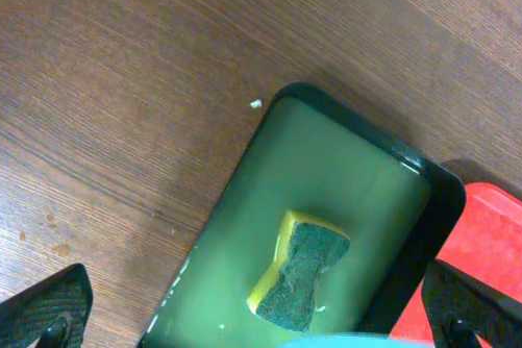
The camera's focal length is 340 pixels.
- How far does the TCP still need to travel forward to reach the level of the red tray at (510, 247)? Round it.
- 8 in
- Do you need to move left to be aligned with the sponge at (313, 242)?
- No
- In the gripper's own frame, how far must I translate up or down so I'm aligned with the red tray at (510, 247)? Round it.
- Down 6 in
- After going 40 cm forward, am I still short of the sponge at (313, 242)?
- No
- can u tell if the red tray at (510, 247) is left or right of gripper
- Right
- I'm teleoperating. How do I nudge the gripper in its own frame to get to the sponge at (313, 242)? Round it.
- Right 2 in, down 4 in, forward 6 in
